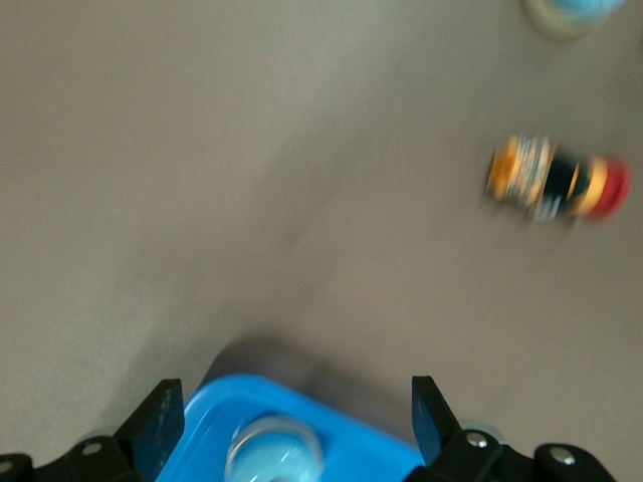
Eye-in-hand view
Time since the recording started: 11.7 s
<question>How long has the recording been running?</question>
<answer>The recording has been running for 11.7 s.</answer>
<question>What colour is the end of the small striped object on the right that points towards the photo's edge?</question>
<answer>The end pointing towards the edge is red.</answer>
<question>From the wrist camera's point of view, how high or low is the spot seen at (558, 182) relative to the gripper's aim? Measure in cm.</question>
<answer>up: 8.8 cm</answer>
<question>What lateral correction lines the TCP up with the spot seen at (558, 182)? Measure in cm.</question>
<answer>right: 15.7 cm</answer>
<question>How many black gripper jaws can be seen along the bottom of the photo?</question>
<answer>Two jaws.</answer>
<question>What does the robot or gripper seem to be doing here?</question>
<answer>It seems to be moving a container with a round item in it over a plain surface where other small items lie.</answer>
